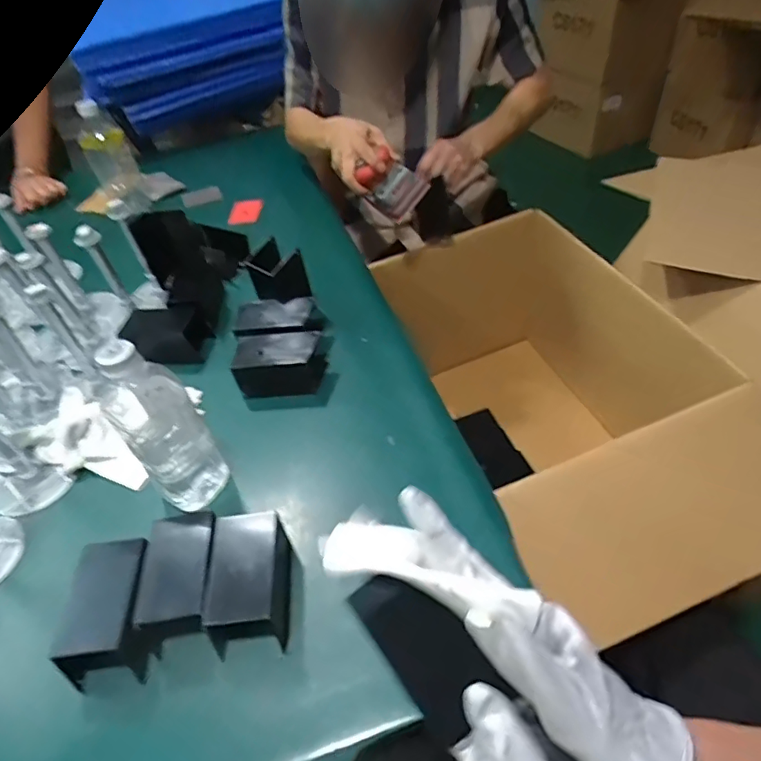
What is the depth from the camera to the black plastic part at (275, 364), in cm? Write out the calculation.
Edge pixels: (230, 369), (327, 361)
Physical size parallel to the image plane ≈ 11.9 cm
Apparent size = √((327 − 230)² + (369 − 361)²) = 97 px
Focal length ≈ 520 px
Depth = focal length × physical size / apparent size = 520 × 11.9 / 97 = 63.8 cm
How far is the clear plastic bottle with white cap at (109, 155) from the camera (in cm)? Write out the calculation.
Edge pixels: (89, 99), (131, 212)
Physical size parallel to the image plane ≈ 22.7 cm
Apparent size = √((131 − 89)² + (212 − 99)²) = 121 px
Depth = focal length × physical size / apparent size = 520 × 22.7 / 121 = 97.6 cm
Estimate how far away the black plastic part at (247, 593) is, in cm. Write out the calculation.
Edge pixels: (228, 516), (222, 658)
Physical size parallel to the image plane ≈ 12.3 cm
Apparent size = √((228 − 222)² + (658 − 516)²) = 142 px
Depth = focal length × physical size / apparent size = 520 × 12.3 / 142 = 45.0 cm
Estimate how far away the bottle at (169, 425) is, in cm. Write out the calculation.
Edge pixels: (103, 344), (214, 499)
Physical size parallel to the image plane ≈ 18.1 cm
Apparent size = √((214 − 103)² + (499 − 344)²) = 191 px
Depth = focal length × physical size / apparent size = 520 × 18.1 / 191 = 49.3 cm
